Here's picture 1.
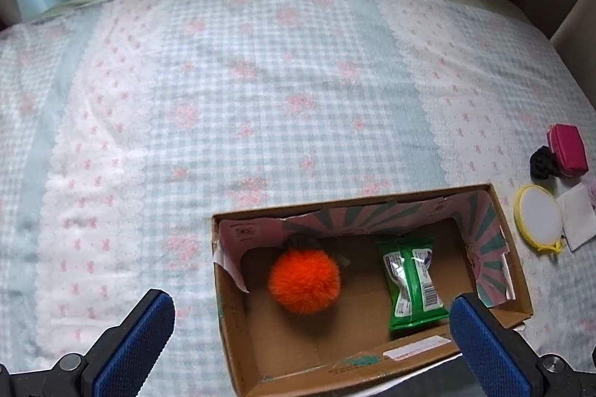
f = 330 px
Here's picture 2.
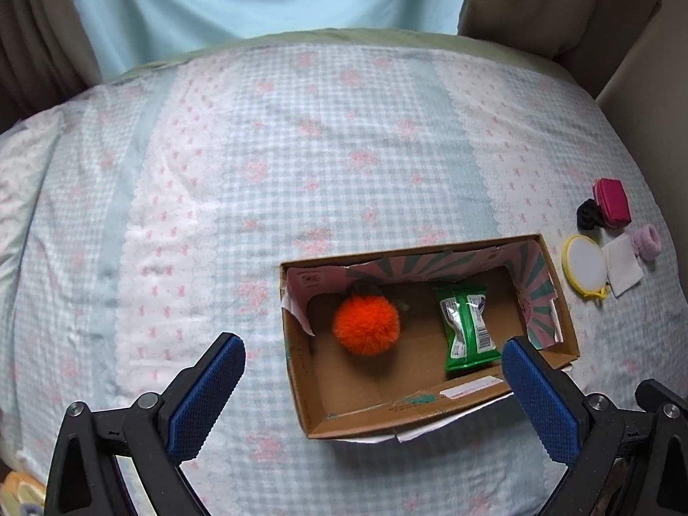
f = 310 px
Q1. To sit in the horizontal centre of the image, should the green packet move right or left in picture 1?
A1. Left.

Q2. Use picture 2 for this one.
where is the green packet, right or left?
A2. Right.

